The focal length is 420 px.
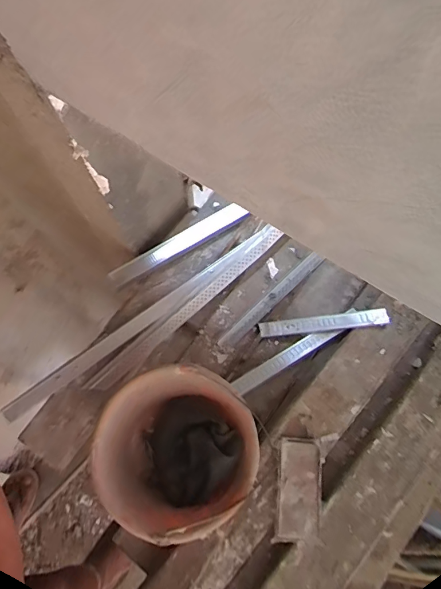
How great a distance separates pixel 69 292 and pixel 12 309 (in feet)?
1.17

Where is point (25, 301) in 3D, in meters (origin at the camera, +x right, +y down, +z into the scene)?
(-0.877, 0.031, 1.886)

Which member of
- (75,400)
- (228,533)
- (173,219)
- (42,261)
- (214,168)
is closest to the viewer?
(214,168)

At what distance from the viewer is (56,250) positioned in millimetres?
1834

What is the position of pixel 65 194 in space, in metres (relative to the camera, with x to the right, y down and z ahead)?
(-0.316, -0.204, 0.845)

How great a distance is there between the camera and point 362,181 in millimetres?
258

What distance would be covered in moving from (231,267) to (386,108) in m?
0.67

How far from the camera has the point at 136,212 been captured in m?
0.80

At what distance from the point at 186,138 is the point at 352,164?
0.501 ft

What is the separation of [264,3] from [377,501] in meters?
0.79

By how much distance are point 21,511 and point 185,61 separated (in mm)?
1328

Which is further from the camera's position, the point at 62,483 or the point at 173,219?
the point at 62,483

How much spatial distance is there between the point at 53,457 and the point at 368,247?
29.06 inches

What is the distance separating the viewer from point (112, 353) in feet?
2.78

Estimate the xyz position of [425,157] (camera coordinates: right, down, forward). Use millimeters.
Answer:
(106, -71, 215)

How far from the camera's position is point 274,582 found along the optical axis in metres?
0.71

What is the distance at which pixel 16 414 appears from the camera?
0.81 meters

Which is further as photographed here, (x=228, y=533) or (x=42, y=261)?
(x=42, y=261)

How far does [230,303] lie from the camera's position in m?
0.91

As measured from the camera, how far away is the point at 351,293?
2.997ft

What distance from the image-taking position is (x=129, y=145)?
2.119 ft

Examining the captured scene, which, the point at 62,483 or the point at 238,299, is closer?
the point at 238,299

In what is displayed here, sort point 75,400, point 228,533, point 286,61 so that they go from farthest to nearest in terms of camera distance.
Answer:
point 75,400, point 228,533, point 286,61
